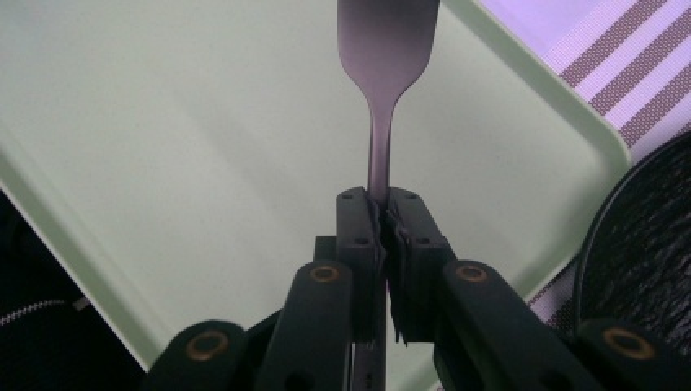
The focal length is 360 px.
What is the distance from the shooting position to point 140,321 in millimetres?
199

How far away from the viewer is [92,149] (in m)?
0.21

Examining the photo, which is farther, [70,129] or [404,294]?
[70,129]

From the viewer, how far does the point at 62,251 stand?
0.20 metres

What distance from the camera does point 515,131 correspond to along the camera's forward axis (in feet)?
0.66

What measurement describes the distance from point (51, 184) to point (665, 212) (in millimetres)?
341

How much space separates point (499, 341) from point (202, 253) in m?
0.18

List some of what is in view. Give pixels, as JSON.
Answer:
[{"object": "fork", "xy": [383, 90]}]

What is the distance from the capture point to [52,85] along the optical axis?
0.22 m

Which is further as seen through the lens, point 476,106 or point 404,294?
point 476,106

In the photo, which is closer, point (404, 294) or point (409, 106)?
point (404, 294)

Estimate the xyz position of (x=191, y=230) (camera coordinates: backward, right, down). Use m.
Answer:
(-0.205, -0.089, 0.020)

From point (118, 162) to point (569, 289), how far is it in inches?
10.61

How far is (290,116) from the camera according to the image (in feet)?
0.69

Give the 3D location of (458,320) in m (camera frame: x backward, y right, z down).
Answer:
(-0.063, 0.020, 0.022)

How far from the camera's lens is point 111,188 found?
20.9cm

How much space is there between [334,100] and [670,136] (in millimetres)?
191

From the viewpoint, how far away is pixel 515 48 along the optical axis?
7.76 inches
